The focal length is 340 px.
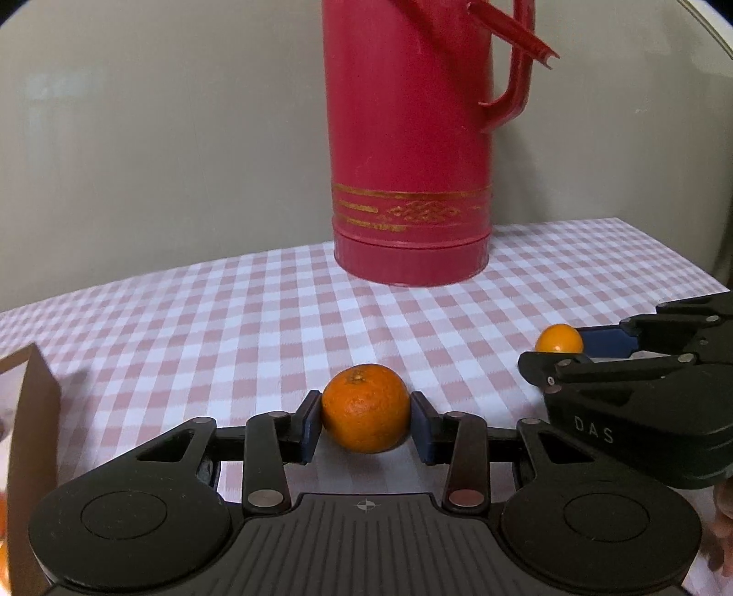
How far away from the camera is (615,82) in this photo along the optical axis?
335 mm

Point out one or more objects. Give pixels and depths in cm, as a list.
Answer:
- pink-and-white checked tablecloth [220, 321]: 25.1 cm
- plain beige wall [161, 138]: 29.5 cm

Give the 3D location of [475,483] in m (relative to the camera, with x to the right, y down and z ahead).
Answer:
(0.024, 0.037, 0.067)

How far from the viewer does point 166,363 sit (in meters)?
0.211

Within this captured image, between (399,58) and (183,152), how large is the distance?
10.21 inches

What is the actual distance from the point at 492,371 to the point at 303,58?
35.0cm

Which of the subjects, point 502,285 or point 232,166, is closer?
point 502,285

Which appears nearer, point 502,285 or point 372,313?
point 372,313

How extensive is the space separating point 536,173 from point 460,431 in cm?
43.9

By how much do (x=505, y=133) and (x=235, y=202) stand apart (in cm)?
34.3

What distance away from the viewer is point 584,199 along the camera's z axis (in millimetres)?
438

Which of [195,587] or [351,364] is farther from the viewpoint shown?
[351,364]

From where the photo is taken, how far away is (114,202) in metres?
0.316

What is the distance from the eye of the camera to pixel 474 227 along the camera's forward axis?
27.1cm

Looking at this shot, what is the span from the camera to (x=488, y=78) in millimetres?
203

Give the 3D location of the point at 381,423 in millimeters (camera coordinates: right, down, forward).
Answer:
(6, 43, 131)

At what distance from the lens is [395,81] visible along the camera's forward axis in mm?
198

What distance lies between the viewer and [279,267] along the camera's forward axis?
0.324m
